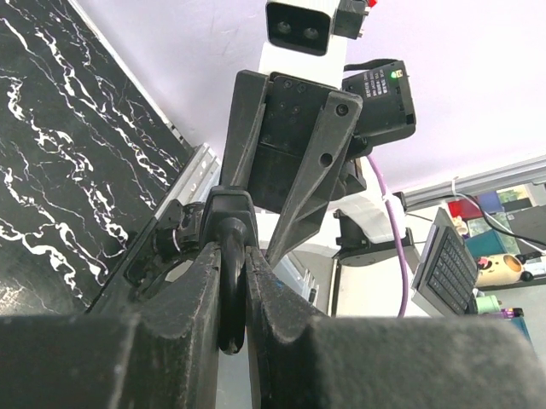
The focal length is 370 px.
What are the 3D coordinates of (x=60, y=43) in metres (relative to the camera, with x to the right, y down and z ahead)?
(-0.357, -0.273, 0.587)

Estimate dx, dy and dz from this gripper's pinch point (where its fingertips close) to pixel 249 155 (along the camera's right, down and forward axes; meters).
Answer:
(0.001, -0.052, 0.098)

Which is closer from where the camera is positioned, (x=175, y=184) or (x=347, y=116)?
(x=347, y=116)

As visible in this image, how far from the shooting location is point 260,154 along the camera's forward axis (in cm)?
26.9

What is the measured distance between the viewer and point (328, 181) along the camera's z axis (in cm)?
25.5

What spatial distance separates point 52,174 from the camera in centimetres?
51.4

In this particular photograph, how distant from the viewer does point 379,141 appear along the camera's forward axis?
0.34 m

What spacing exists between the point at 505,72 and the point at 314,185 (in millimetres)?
558

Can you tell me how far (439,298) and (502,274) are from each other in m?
2.27

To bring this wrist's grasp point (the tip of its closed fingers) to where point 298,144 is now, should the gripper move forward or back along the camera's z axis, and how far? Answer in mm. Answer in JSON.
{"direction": "forward", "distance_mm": 112}

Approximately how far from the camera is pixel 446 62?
2.066 ft

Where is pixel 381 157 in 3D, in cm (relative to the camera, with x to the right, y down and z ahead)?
(22.2, -9.7, 78.2)

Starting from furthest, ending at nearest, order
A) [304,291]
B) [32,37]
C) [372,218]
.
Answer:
[304,291] → [32,37] → [372,218]

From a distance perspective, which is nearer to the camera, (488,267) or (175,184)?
(175,184)

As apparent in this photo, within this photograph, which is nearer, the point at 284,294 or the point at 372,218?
the point at 284,294

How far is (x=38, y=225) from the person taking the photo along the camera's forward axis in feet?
1.57

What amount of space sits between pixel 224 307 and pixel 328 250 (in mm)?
490

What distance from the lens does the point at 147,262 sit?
2.001 feet

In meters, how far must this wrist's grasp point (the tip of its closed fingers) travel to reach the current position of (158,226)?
0.54

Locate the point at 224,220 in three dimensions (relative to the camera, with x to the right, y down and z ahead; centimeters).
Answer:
(-2.0, 0.7, 15.2)

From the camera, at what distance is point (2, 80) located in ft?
1.59

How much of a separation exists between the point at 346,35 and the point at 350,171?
164 millimetres

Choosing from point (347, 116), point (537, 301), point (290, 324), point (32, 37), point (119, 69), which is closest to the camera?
point (290, 324)

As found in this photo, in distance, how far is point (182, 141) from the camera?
796 millimetres

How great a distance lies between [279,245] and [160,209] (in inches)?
20.23

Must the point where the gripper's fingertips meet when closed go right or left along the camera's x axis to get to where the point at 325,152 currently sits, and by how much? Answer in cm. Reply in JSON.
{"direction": "right", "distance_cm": 4.9}

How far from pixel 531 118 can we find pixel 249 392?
73.1cm
